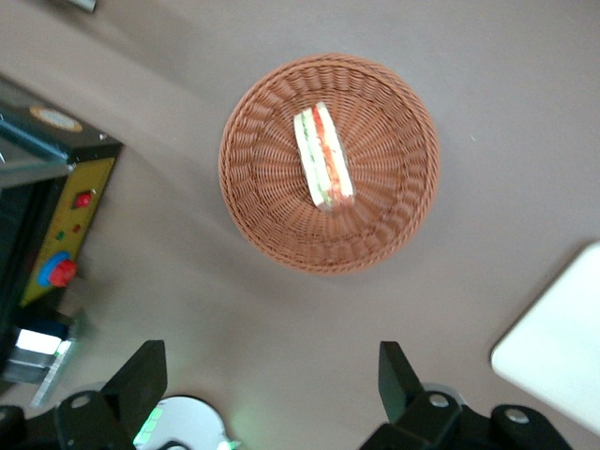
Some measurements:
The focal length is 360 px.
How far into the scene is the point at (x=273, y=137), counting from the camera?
52.1 centimetres
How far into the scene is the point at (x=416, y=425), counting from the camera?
9.3 centimetres
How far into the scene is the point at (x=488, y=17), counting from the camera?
47.3 centimetres
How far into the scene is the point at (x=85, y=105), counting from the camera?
53.5 centimetres
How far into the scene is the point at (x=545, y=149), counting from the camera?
51.4 centimetres
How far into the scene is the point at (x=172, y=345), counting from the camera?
64.4 centimetres
